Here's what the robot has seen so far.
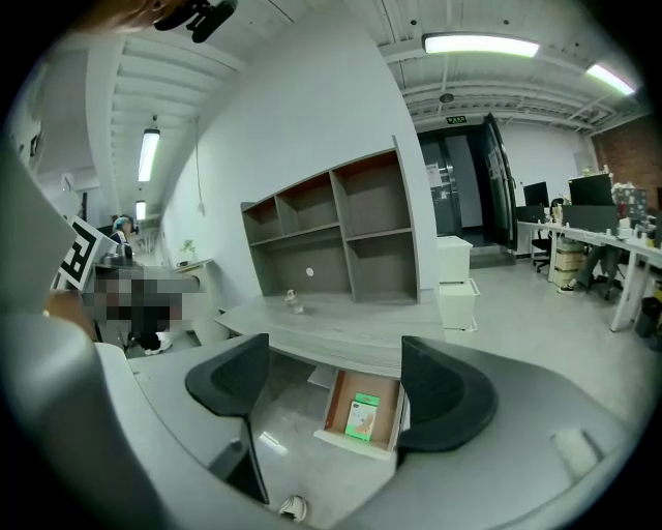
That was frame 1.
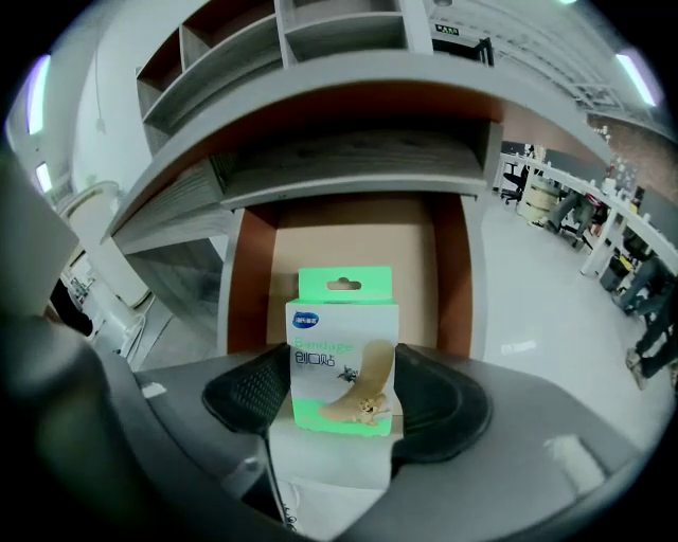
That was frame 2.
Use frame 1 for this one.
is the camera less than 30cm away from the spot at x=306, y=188 no
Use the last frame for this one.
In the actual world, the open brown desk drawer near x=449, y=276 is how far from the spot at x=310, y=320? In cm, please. 11.8cm
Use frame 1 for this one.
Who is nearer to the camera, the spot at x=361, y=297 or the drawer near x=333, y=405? the drawer near x=333, y=405
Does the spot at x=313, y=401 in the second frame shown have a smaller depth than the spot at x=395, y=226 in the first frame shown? yes
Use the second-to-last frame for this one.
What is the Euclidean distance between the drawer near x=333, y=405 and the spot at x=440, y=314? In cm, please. 41.7cm
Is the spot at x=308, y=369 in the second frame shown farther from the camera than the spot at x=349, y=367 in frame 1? no
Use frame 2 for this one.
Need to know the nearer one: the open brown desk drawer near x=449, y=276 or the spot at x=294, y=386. the spot at x=294, y=386
